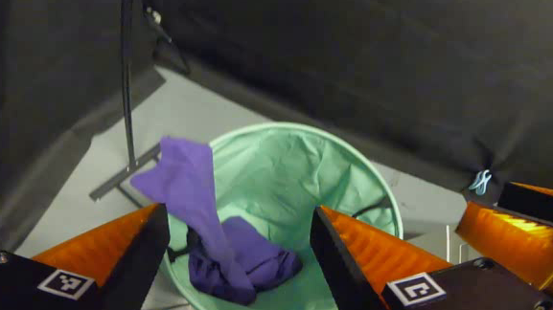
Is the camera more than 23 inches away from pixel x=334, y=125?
yes
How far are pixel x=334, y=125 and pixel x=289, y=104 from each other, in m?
0.182 metres
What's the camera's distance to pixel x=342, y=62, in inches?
32.6 inches
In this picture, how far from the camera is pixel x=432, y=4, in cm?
60.9 centimetres
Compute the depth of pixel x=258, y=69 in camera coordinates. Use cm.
93.3 centimetres
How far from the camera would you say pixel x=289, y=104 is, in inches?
40.6 inches
